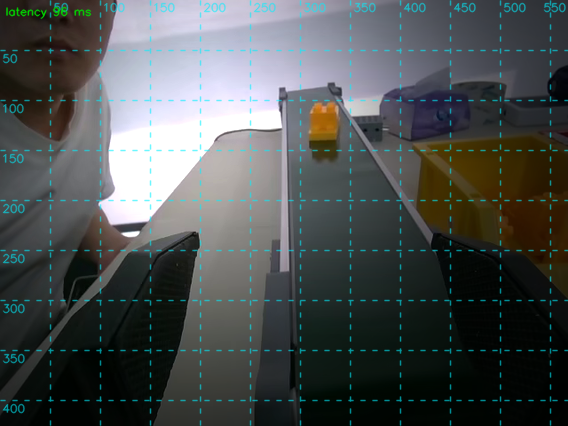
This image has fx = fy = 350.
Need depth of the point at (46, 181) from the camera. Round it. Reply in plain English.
45 cm, roughly.
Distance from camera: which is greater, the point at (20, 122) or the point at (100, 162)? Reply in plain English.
The point at (100, 162), by depth.
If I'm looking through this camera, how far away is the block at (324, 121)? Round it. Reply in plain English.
Looks like 42 cm.
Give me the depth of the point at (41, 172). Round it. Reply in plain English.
I'd estimate 44 cm.
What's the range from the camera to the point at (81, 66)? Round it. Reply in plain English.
40 cm, roughly.
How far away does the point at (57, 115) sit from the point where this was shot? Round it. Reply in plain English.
It's 48 cm away.
